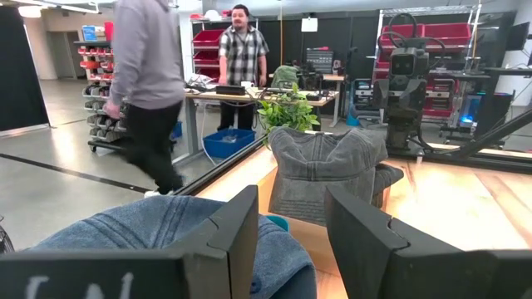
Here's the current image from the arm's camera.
end effector tip to the grey hat seen at <324, 160> distance: 30.8 centimeters.
